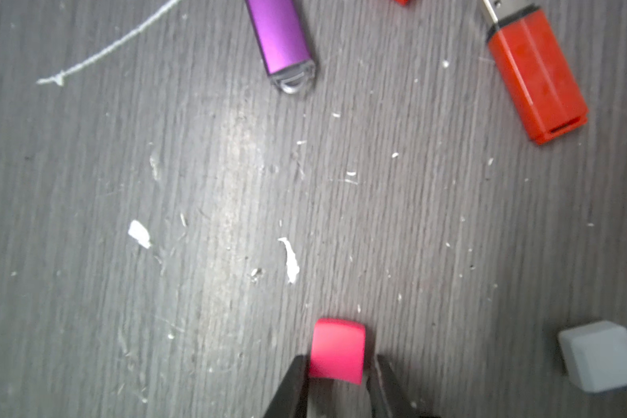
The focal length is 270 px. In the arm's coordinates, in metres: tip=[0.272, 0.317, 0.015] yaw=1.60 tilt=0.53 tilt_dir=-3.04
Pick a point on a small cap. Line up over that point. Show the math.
Small cap: pixel (337, 343)
Spot straight below the gripper: (346, 367)
Error right in the image ≈ -0.003 m
Error up in the image ≈ 0.011 m
Image right, in the arm's axes = (cos(yaw), sin(yaw)) = (cos(1.60), sin(1.60)) = (-0.029, 1.000)
Image up, in the arm's axes = (-sin(yaw), cos(yaw)) = (-1.000, -0.029)
Move = error right · image right + error up · image up = -0.003 · (-0.029, 1.000) + 0.011 · (-1.000, -0.029) = (-0.011, -0.003) m
New position = tip + move = (0.272, 0.317) + (-0.011, -0.003) = (0.261, 0.314) m
Distance to move = √((-0.011)² + (-0.003)²) = 0.011 m
Lined up before the move (within 0.02 m)? 0.011 < 0.02, so yes
